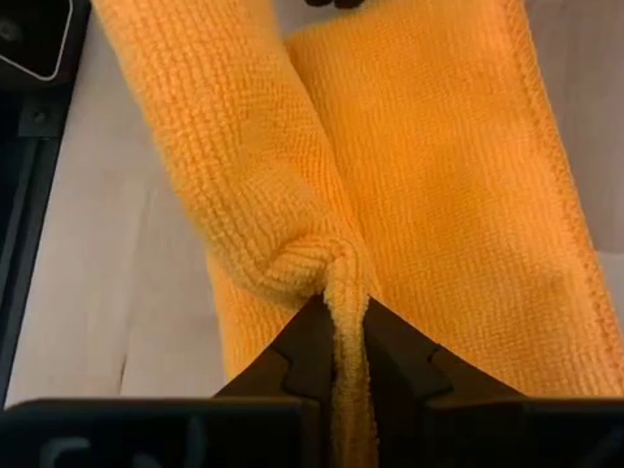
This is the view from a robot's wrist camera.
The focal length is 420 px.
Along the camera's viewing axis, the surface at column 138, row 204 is 6.6 inches out.
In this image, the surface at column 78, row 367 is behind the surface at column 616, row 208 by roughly 1.8 inches.
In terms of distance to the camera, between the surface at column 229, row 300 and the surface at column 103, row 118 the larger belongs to the surface at column 103, row 118.
